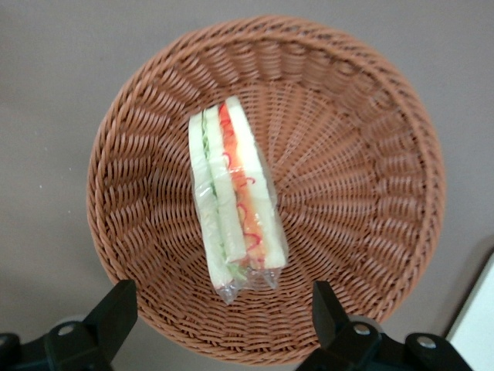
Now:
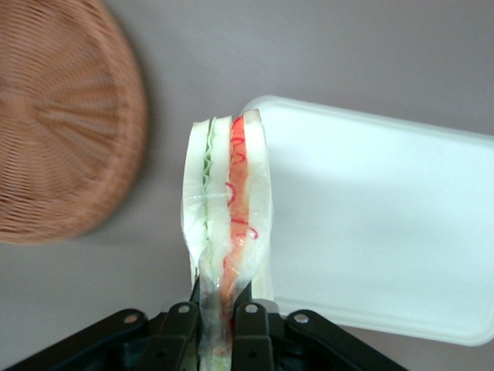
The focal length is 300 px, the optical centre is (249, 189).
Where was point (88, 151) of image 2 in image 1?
[321, 259]
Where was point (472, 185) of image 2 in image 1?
out of view
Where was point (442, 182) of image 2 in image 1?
out of view
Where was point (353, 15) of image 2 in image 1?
out of view
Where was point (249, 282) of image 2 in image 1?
moved
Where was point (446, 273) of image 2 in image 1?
out of view
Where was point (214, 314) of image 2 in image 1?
moved
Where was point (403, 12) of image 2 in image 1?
out of view
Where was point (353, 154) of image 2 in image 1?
out of view
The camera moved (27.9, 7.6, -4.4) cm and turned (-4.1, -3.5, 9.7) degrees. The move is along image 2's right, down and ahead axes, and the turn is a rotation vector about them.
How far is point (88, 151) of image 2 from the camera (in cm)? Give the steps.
In image 1: (321, 259)
Lens distortion: small
Without the rotation = (321, 259) rotated by (4.1, 3.5, -9.7) degrees = (349, 223)
Disparity in x = 349 - 88 = 261 px
Pixels from centre = 349 - 249 = 100 px
Depth = (focal length * move right - pixels from centre * move ahead) / disparity = (300 * 27.9 - 100 * (-4.4)) / 261 = (8370 - (-440)) / 261 = 8810 / 261 = 33.8 cm
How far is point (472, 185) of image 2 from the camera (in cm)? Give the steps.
In image 1: out of view, so can't triangulate
Depth by eye: about 34.6 cm
